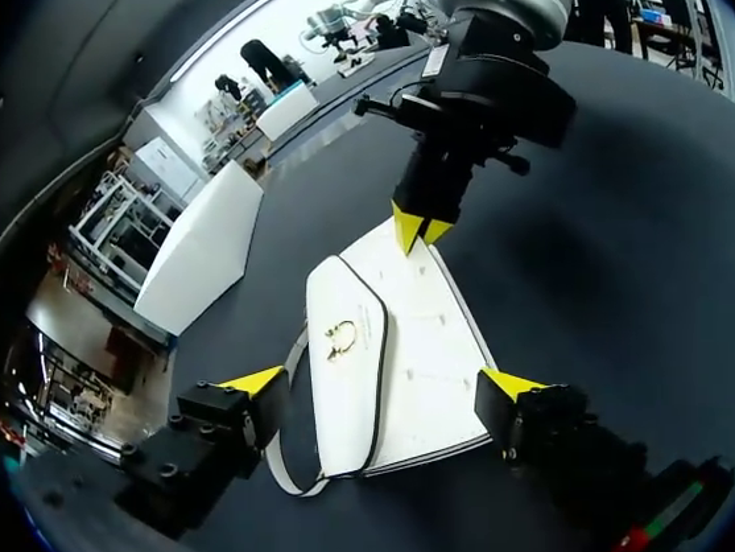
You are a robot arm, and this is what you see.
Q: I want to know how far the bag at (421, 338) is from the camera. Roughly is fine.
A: about 18 cm
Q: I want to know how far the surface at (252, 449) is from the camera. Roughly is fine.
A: about 7 cm
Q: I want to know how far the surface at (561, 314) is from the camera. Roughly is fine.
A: about 18 cm
